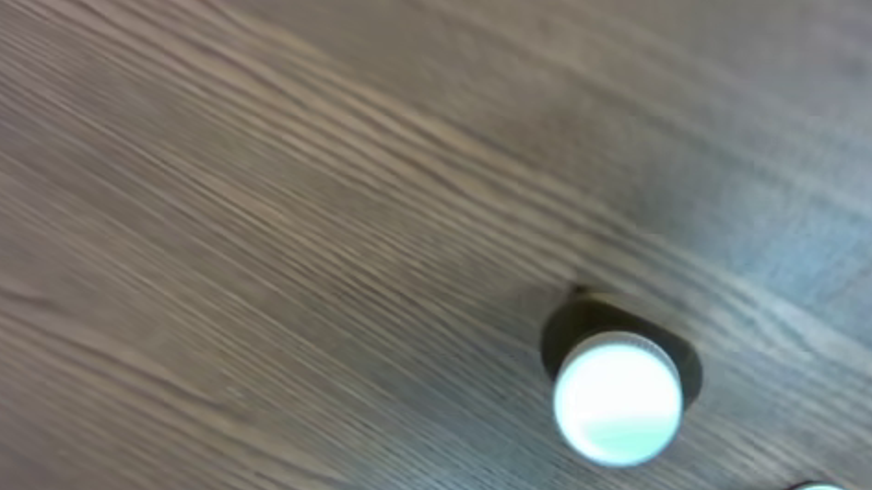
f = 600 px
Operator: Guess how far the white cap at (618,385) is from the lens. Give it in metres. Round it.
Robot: 0.14 m.
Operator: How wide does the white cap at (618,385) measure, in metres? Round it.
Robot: Approximately 0.03 m.
